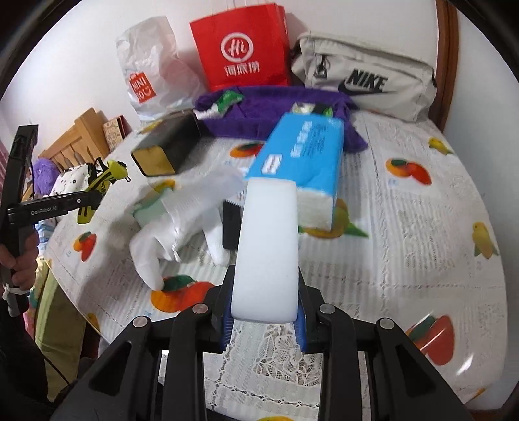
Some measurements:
width of the white foam block near column 267, row 260? No need to be exact.
3 centimeters
Determine the distance from the blue tissue pack near column 301, row 151 to the white foam block near column 267, row 260. No need to be exact.
14 centimeters
Of the blue tissue pack and the white foam block near column 267, row 260, which lies nearer to the camera?
The white foam block
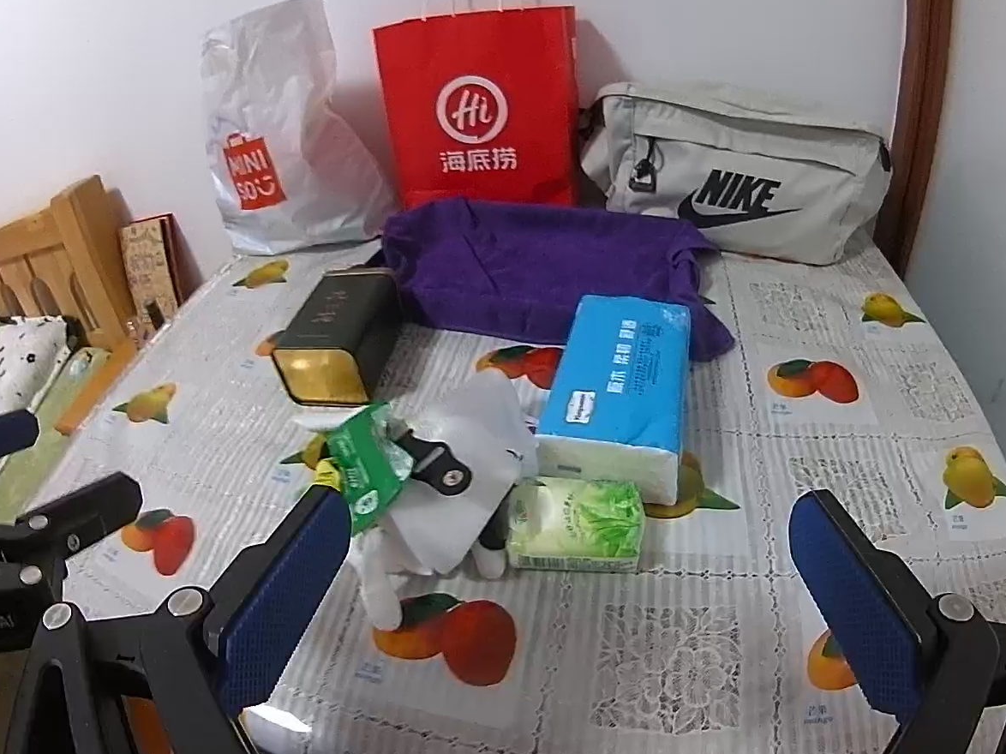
width of the pale green tissue pack? No need to be exact.
8 centimeters
Determine the distance from the red paper bag near column 481, row 92 to the grey Nike pouch near column 771, row 177. No need to be exact.
34 centimeters
Of the pale green tissue pack and the purple towel, which lies nearer to the camera?
The pale green tissue pack
